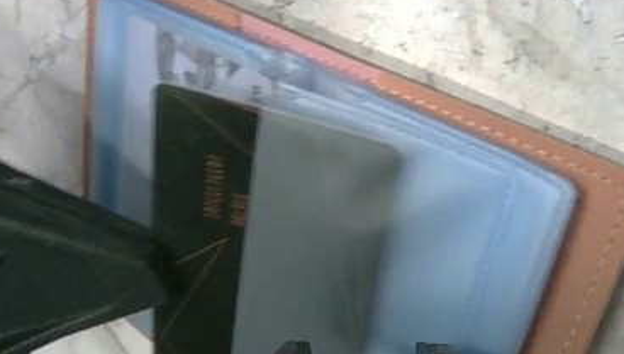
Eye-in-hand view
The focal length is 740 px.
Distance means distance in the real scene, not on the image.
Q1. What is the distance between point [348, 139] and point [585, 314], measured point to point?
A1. Roughly 5.9 cm.

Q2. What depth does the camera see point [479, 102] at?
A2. Roughly 14.3 cm.

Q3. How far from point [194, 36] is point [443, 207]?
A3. Roughly 8.4 cm.

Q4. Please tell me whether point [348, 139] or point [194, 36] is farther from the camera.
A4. Point [194, 36].

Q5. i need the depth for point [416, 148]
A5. Roughly 14.4 cm.

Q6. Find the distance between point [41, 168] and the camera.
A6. Roughly 26.2 cm.

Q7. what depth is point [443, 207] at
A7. Roughly 14.2 cm.

